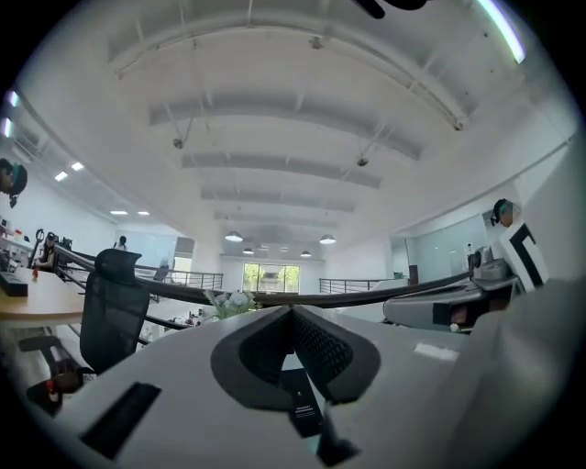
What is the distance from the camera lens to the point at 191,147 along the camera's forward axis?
2527 mm

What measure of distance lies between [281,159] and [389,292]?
3414 mm

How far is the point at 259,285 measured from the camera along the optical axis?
20.692 ft

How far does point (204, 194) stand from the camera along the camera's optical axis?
165.87 inches

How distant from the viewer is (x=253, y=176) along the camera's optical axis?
3.646 meters

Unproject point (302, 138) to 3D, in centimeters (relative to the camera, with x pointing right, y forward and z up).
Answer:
(19.6, 256.1, 202.6)

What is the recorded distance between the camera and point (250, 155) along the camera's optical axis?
9.962 ft

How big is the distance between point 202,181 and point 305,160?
317.6 centimetres

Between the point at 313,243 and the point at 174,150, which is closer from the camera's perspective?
the point at 174,150

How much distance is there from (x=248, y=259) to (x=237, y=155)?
4.620m

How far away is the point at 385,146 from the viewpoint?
2231 mm

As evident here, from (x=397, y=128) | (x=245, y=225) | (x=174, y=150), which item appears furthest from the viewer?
(x=245, y=225)

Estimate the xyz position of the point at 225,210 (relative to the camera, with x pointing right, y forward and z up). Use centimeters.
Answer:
(-263.3, 501.2, 92.9)

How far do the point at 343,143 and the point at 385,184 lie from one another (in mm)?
1814

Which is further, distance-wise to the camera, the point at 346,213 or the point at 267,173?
the point at 346,213

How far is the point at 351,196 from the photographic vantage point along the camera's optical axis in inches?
166.46

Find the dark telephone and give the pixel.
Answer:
(302, 402)

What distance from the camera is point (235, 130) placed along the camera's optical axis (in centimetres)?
233.1
